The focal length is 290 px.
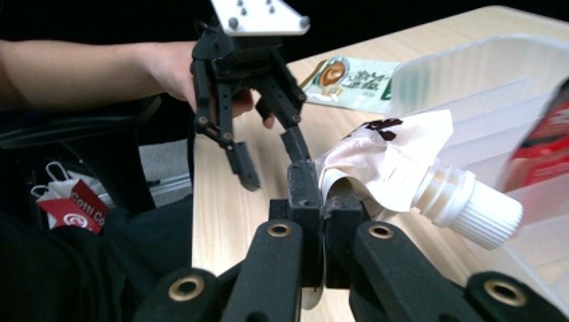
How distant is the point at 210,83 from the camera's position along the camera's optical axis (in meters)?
0.240

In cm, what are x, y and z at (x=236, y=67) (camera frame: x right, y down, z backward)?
(-3.8, -7.8, -23.9)

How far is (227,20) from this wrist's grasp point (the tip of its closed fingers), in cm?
14.4

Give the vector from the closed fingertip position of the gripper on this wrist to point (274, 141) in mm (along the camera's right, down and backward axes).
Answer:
(-21, -35, -264)

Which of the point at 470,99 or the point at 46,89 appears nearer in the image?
the point at 470,99

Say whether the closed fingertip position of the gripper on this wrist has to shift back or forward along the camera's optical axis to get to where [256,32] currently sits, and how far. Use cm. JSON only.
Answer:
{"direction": "forward", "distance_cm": 9.2}

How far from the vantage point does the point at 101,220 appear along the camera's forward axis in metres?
1.150

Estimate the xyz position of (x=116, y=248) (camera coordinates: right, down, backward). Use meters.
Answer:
(-0.195, 0.101, -0.337)

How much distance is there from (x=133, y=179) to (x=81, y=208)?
0.796 m

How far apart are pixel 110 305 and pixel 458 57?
0.417m

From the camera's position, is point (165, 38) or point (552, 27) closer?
point (552, 27)

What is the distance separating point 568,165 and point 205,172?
326mm

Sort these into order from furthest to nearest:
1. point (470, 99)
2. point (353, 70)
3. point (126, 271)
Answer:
point (353, 70) → point (126, 271) → point (470, 99)

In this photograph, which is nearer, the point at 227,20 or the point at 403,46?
the point at 227,20

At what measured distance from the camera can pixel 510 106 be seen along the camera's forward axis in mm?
243

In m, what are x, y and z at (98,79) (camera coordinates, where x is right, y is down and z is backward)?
(-0.222, -0.099, -0.348)

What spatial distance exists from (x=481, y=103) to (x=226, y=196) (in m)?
0.267

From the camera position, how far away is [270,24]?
20.6 centimetres

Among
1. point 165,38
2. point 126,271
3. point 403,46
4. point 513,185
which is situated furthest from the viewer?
point 165,38

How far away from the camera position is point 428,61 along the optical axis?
0.274m

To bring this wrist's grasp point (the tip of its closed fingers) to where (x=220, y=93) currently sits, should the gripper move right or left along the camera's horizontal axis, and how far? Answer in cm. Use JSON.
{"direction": "left", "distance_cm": 6.0}

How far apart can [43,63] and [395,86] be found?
0.401m

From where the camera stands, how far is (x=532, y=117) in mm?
252

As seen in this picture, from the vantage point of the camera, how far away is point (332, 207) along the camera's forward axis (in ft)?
0.252

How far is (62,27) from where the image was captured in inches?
38.64

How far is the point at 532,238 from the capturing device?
176mm

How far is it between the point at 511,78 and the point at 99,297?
0.457 m
